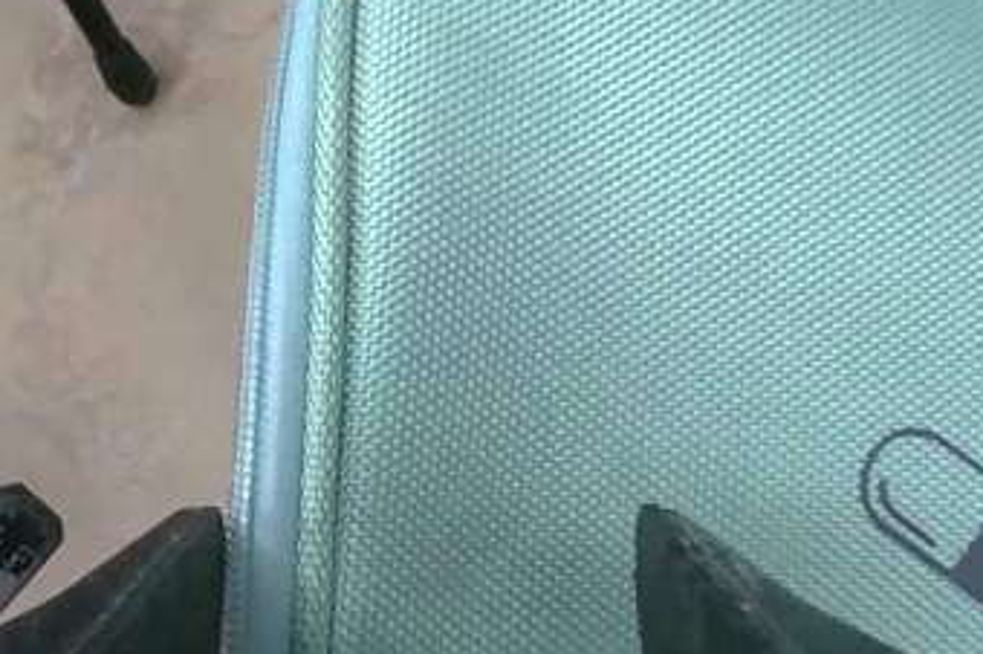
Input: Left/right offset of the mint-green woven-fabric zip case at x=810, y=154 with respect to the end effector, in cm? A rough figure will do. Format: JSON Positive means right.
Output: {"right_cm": 6}
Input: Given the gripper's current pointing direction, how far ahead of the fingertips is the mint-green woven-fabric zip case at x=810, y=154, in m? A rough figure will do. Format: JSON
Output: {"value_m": 0.06}
